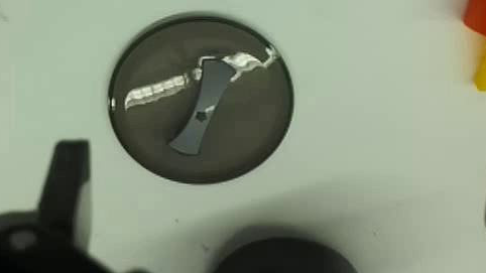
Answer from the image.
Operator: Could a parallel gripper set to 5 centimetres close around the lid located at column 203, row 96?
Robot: No.
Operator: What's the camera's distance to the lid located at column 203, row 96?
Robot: Its depth is about 17.4 inches.
